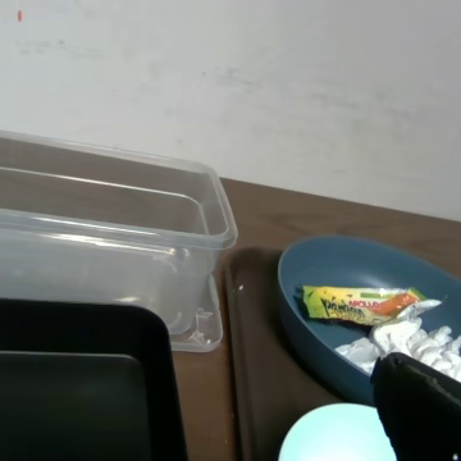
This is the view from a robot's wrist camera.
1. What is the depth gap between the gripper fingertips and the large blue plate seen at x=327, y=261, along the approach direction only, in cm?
About 28.9 cm, forward only.
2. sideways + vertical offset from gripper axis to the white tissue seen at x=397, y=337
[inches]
It's 7.2 in right and 6.2 in down.
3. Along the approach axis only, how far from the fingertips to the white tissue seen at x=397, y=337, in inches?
Looks like 7.7 in.
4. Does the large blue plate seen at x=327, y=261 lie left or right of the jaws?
Going by the photo, right.
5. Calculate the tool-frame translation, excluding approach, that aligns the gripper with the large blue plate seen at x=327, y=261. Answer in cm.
Shift 15.2 cm right and 13.9 cm down.
